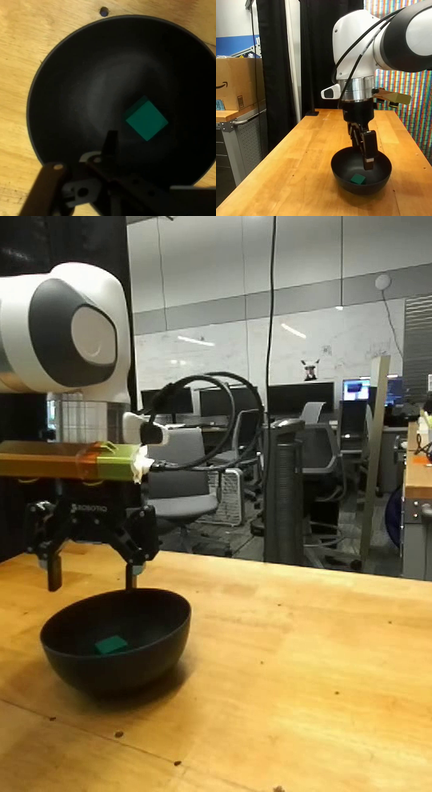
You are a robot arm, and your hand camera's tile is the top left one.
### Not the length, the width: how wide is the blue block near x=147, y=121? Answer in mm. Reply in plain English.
About 39 mm.

